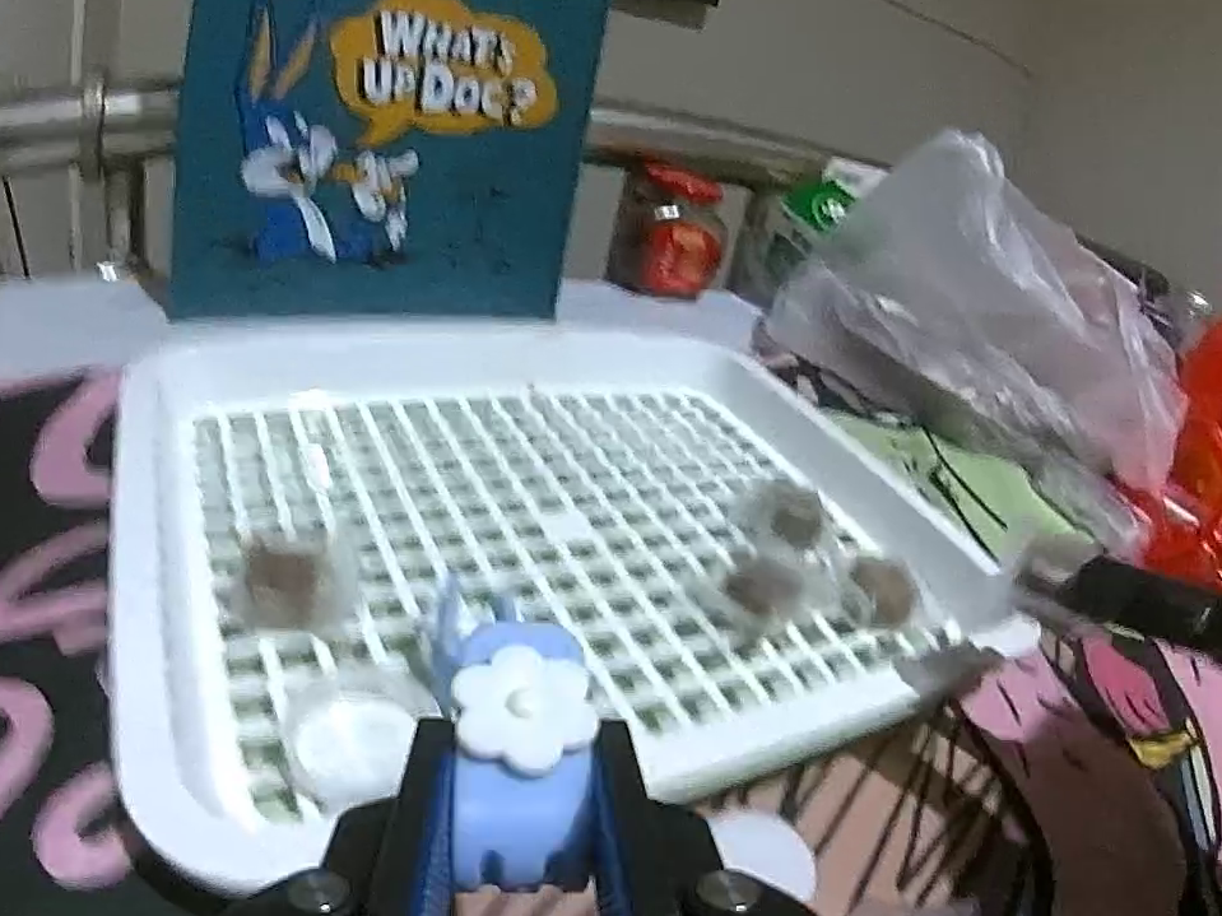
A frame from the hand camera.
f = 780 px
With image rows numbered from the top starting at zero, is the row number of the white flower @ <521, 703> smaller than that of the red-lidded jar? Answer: No
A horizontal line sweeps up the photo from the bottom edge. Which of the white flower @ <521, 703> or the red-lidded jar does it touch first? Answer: The white flower
